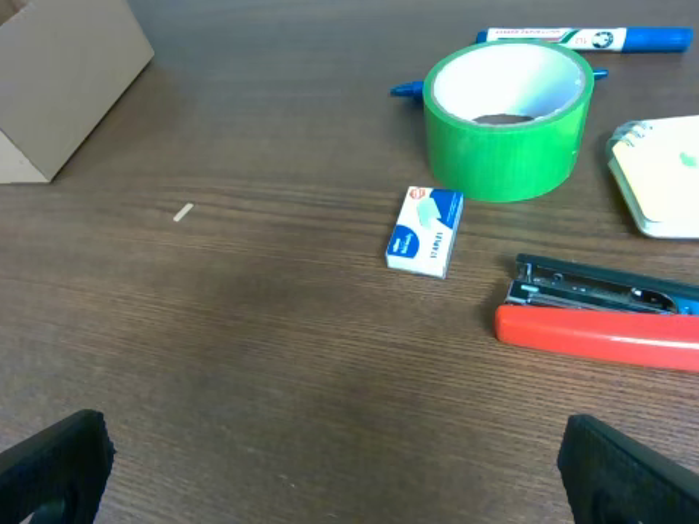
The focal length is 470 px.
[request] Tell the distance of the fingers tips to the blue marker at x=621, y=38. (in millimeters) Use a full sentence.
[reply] The blue marker at x=621, y=38 is located 358 millimeters from the end effector's fingertips.
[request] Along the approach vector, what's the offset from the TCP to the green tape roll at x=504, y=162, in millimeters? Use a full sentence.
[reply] For the fingertips to be even with the green tape roll at x=504, y=162, the arm must advance 180 millimeters.
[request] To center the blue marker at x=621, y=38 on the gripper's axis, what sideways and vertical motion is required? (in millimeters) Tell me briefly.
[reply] The gripper should go 196 millimeters right and 77 millimeters up.
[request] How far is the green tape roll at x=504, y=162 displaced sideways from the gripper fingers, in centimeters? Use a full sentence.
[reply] Taken left-right from the claw, the green tape roll at x=504, y=162 is located 8.9 centimeters right.
